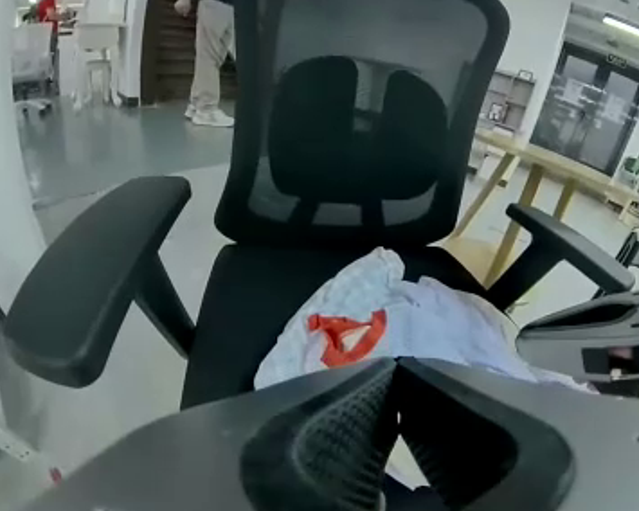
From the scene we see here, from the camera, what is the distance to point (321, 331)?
31.0 cm

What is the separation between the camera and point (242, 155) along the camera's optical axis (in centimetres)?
40.9

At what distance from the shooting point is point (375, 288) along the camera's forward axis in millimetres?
403

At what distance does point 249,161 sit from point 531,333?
1.397 ft

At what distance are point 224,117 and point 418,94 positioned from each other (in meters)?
1.828

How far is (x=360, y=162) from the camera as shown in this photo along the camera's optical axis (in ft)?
1.458

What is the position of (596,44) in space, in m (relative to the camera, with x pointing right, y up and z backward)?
(4.003, 3.200, -1.932)

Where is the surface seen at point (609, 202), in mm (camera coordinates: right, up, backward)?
(4682, 756, -2781)

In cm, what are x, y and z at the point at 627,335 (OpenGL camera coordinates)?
(17.8, -5.8, -9.6)

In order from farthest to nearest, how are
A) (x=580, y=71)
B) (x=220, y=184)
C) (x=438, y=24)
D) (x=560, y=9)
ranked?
(x=580, y=71), (x=560, y=9), (x=220, y=184), (x=438, y=24)

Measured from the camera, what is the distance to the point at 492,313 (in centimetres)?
35.8

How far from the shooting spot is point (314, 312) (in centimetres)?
35.9

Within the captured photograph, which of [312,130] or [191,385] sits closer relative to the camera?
[191,385]

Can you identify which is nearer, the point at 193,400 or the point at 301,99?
the point at 193,400

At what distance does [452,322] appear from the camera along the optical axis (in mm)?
327

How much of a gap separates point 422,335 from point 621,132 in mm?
5561

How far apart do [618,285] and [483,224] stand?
1.733 metres

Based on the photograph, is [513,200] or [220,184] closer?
[220,184]

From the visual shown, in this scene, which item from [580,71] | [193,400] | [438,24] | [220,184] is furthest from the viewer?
[580,71]

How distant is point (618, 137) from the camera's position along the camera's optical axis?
2.461m

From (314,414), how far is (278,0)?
483 mm

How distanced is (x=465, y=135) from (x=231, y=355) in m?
0.517

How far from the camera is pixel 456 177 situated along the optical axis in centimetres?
46.7
